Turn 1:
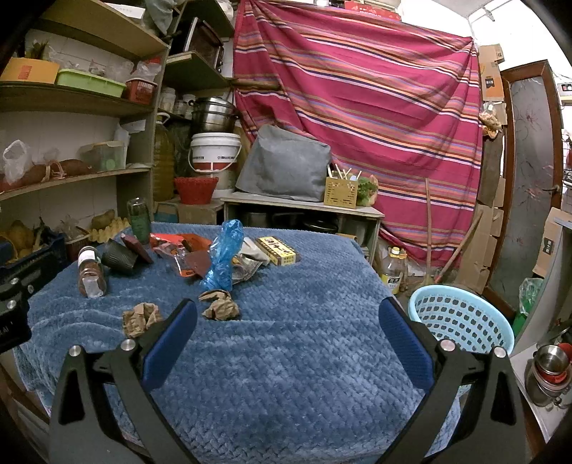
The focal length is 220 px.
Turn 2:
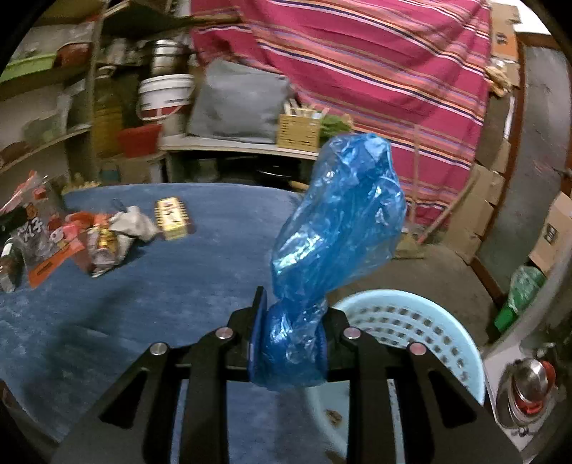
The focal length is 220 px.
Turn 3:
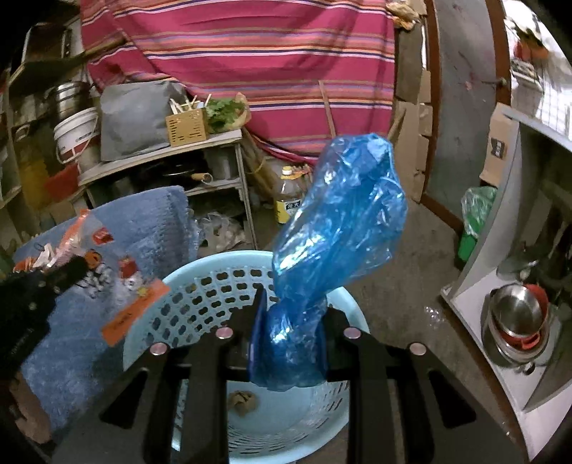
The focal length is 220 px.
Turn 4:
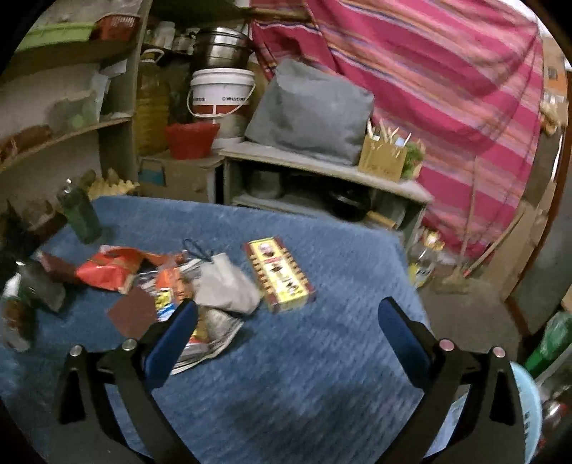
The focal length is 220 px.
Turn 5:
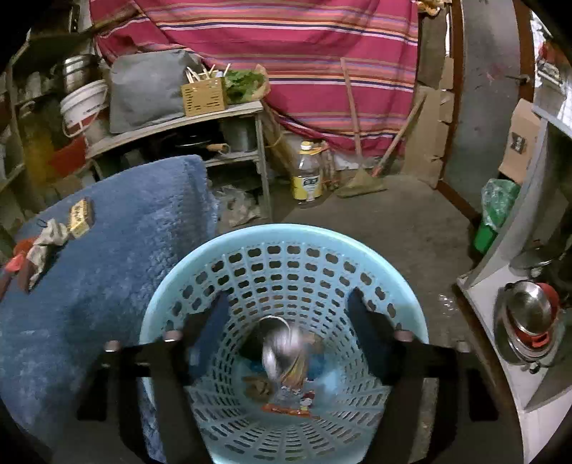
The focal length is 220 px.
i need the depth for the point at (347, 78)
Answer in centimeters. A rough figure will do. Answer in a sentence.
The camera is 97 cm from the point at (347, 78).

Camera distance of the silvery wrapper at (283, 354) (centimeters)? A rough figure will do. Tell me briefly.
About 30 cm from the camera.

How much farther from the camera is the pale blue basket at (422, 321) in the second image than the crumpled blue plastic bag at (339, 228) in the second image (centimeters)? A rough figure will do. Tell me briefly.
By about 20 cm.

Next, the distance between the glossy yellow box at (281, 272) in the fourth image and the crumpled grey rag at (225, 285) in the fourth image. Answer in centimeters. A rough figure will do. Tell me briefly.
Somewhere around 8 cm.

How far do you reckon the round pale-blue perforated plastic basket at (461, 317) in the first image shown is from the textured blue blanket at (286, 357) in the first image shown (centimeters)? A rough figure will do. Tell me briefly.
43 cm

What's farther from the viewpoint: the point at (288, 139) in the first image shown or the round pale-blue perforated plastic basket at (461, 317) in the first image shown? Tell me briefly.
the point at (288, 139) in the first image shown

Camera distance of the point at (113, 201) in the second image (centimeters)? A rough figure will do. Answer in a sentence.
It's about 41 cm away.

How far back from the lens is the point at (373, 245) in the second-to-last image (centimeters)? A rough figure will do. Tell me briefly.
39 cm, roughly.

